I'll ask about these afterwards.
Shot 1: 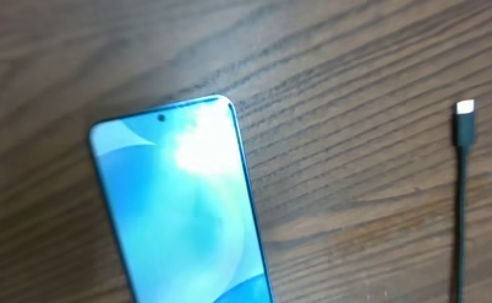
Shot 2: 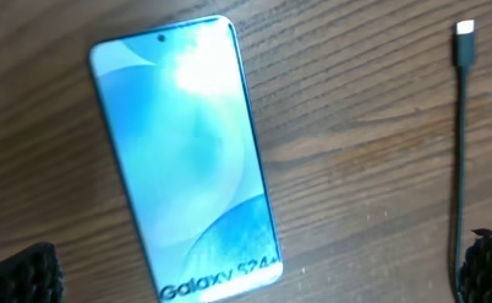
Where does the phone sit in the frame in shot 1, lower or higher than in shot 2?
lower
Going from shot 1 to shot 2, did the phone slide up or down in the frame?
up
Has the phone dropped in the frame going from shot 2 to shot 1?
yes
